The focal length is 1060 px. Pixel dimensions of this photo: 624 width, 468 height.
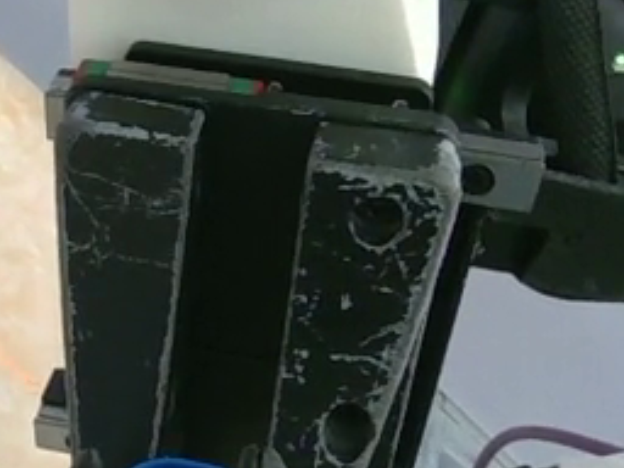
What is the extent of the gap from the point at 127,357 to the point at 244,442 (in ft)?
0.089

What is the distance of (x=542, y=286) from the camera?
256 mm

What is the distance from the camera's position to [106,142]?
0.151 meters

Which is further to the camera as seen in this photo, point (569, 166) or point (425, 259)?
point (569, 166)

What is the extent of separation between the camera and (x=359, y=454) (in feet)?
0.549

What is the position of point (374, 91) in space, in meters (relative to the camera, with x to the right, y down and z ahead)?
(0.009, -0.022, 0.168)

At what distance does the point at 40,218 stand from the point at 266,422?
0.421 m

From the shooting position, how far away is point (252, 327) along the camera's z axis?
0.559 ft

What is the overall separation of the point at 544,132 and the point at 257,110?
0.106 m

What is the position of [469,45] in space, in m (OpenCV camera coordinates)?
(0.035, -0.043, 0.253)

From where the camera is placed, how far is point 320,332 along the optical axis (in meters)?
0.161

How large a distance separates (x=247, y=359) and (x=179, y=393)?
0.013 meters

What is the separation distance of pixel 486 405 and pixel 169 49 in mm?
647

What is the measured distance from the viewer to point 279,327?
16.9cm

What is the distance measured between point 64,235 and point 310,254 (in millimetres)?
37

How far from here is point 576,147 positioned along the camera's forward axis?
0.788ft

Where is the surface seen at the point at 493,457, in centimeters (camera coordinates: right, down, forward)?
(12.5, 15.7, 74.6)

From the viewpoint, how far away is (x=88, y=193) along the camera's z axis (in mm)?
155

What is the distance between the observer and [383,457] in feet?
0.624
